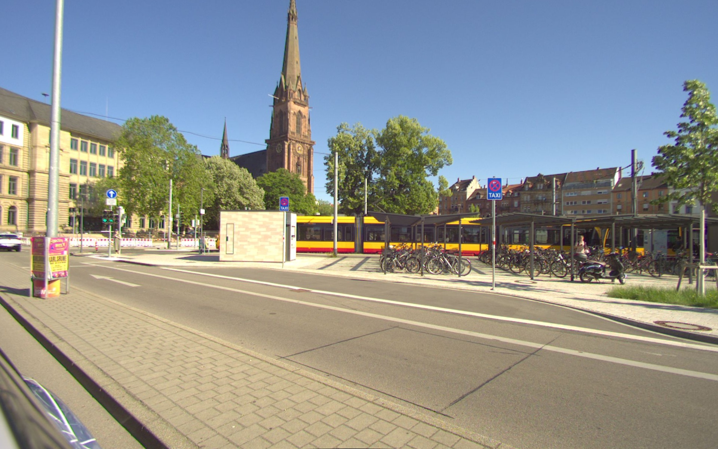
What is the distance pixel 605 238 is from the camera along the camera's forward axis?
2882cm

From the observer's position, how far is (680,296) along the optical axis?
31.6ft

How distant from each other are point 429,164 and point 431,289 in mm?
47502

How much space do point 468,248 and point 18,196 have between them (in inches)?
2772

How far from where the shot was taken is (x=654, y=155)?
417 inches

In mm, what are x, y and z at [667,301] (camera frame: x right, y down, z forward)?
(8192, 1968, 9722)

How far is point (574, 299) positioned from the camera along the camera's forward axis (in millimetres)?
9407

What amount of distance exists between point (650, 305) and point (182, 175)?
224ft

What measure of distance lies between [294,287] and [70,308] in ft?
19.1

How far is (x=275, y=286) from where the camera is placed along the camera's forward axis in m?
11.7

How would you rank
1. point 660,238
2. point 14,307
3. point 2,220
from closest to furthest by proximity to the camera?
point 14,307
point 660,238
point 2,220

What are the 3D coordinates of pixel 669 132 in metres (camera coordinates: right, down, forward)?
(8.68, -2.42, 10.23)

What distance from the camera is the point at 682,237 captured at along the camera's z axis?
23141 mm

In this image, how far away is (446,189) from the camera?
6208cm

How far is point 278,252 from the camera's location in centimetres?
2053

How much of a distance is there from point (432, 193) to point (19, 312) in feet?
187

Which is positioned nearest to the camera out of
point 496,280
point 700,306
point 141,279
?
point 700,306

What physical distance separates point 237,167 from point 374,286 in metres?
68.1

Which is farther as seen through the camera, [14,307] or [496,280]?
[496,280]

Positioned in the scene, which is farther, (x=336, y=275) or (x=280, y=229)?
(x=280, y=229)

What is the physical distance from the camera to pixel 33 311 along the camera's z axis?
6.59 m

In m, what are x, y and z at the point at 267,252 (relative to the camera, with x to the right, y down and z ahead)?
(-4.77, 1.54, 20.59)

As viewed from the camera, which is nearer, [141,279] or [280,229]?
[141,279]
